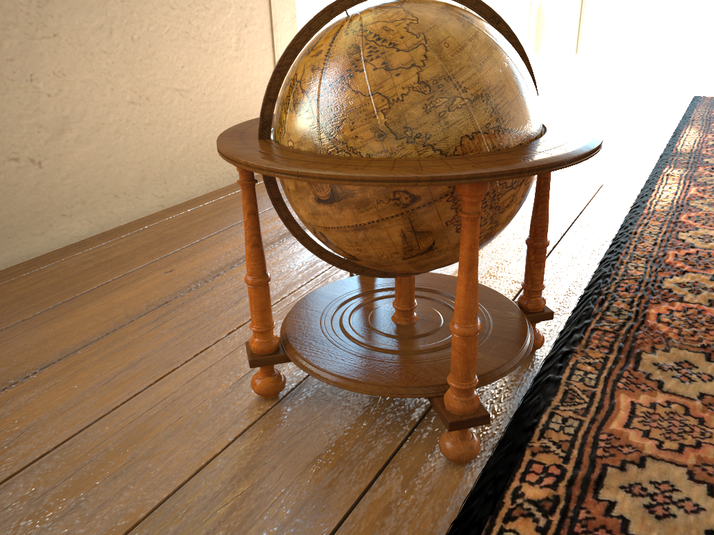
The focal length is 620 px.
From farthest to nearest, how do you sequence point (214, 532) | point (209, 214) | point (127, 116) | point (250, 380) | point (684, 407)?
point (209, 214) → point (127, 116) → point (250, 380) → point (684, 407) → point (214, 532)

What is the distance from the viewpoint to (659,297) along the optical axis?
119 inches

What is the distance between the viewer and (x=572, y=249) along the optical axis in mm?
3682

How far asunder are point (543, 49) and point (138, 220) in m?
14.0

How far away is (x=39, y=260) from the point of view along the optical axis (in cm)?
376

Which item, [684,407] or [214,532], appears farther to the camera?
[684,407]

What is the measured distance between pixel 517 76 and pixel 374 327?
3.40 ft

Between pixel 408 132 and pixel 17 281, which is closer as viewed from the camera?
pixel 408 132

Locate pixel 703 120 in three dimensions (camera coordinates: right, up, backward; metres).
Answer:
(3.98, 1.84, -7.10)

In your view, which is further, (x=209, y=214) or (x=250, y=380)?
(x=209, y=214)

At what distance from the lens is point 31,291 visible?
3.35 meters

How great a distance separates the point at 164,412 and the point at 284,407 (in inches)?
17.8

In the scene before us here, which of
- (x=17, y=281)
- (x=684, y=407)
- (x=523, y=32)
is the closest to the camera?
(x=684, y=407)

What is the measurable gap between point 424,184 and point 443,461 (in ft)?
3.16

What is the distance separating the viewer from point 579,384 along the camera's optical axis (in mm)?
2353

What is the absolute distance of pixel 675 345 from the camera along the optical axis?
2594mm

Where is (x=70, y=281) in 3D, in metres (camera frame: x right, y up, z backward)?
(-1.60, -0.01, -3.46)

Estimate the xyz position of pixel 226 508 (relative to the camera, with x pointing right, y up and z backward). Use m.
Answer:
(-0.39, -0.69, -1.86)

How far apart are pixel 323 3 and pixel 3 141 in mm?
5084

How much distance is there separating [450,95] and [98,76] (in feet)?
10.1

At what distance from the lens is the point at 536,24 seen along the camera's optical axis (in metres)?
15.4

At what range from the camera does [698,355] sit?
8.26 ft

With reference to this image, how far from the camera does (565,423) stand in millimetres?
2144
